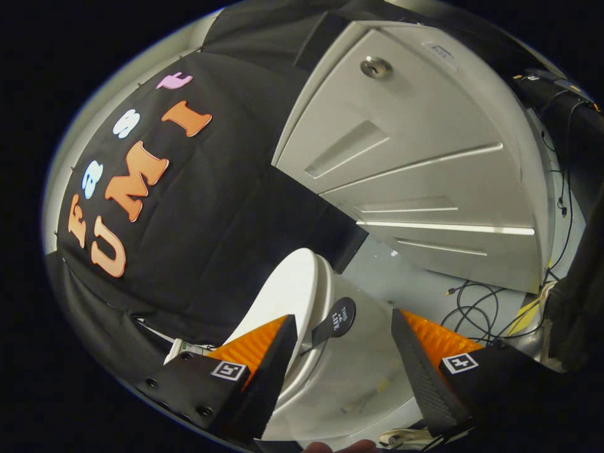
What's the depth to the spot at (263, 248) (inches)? The spot at (263, 248) sits about 48.2in away.
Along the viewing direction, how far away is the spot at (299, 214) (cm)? Depth: 128.2cm.
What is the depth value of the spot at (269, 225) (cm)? It's roughly 121.9cm from the lens.
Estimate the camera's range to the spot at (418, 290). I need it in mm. Looks like 577mm.
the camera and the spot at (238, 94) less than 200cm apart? yes
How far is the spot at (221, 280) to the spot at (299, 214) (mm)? I get 685mm.
